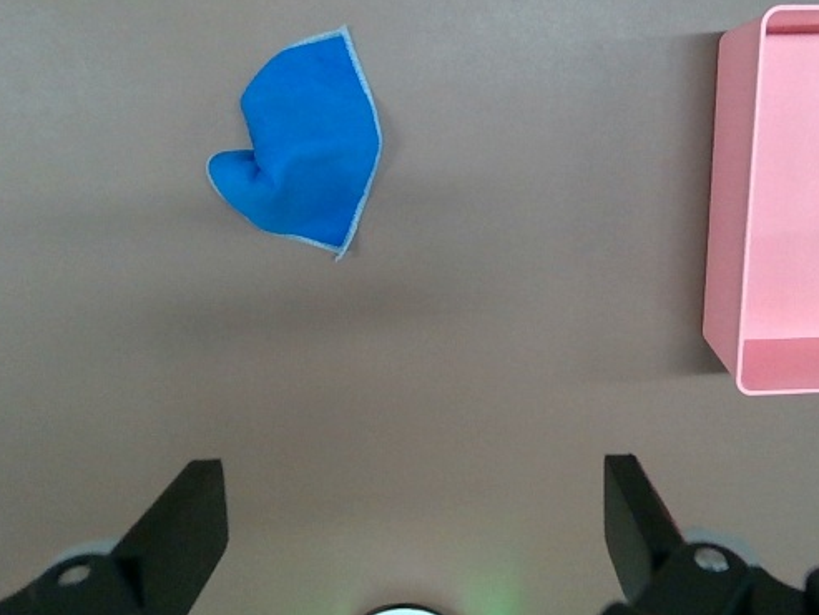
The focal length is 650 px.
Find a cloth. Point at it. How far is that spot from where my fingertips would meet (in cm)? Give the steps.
Where the fingertips would meet: pixel (418, 466), depth ~ 16.4 cm
Cloth: pixel (304, 160), depth ~ 53.5 cm
Ahead = object depth - fingertip depth = 53.5 - 16.4 = 37.1 cm
Right of the fingertips ~ -11.9 cm
Down from the fingertips ~ -11.9 cm
Distance = sqrt(ahead**2 + right**2 + down**2) = sqrt(37.1**2 + (-11.9)**2 + (-11.9)**2) = 40.7 cm
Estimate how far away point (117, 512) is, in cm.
67.6
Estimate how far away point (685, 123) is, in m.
0.60
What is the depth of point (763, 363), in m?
0.60
